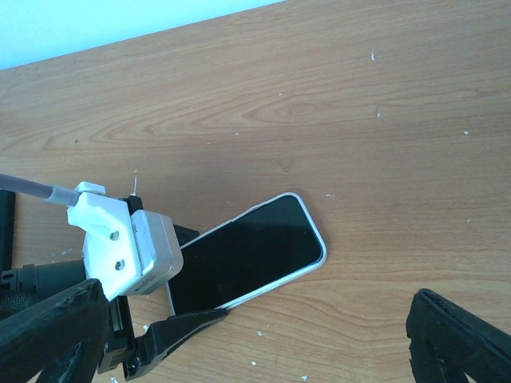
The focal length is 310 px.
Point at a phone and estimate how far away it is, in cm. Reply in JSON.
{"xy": [272, 243], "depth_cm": 28.3}
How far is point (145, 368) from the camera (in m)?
0.224
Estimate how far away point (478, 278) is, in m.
0.228
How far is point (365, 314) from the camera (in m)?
0.243
